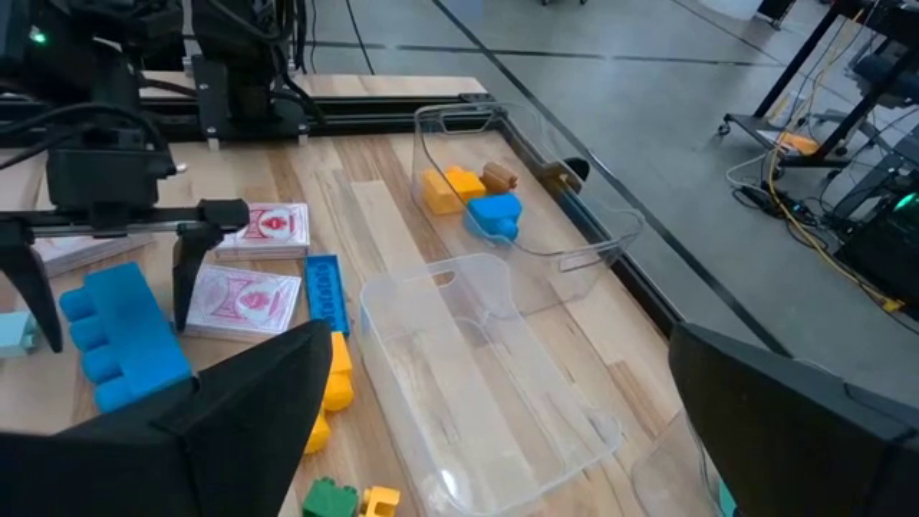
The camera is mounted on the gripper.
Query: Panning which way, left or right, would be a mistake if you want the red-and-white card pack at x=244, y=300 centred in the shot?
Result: right
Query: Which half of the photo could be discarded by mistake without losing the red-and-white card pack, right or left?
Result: right
